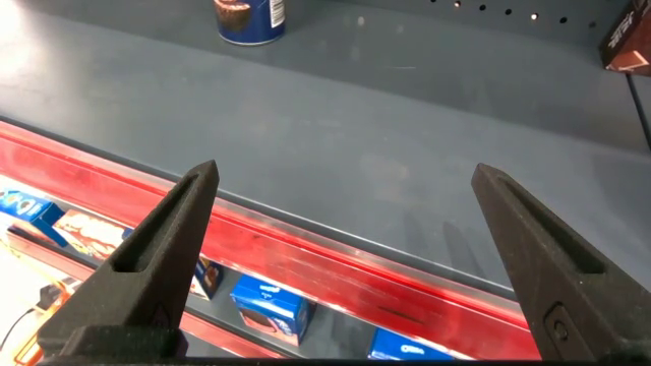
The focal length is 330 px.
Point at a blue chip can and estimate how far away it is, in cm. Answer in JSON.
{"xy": [249, 18], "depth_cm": 28.0}
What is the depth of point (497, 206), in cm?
10.4
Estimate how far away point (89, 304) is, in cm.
6.6
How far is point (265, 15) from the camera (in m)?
0.283
